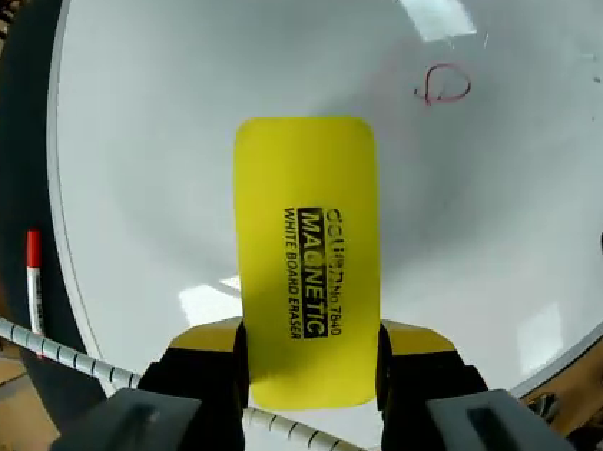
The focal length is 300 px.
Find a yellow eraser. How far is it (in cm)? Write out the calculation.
Pixel: (307, 185)
Opposite edges: (240, 265), (379, 260)
Size in pixels = √((379 − 240)² + (265 − 260)²) = 139 px
Actual size ≈ 4.4 cm
Distance from the camera = focal length × actual size ÷ size in pixels = 300 × 4.4 ÷ 139 = 9.5 cm
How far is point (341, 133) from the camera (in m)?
0.10
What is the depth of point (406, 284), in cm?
19.2
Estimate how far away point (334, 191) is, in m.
0.10
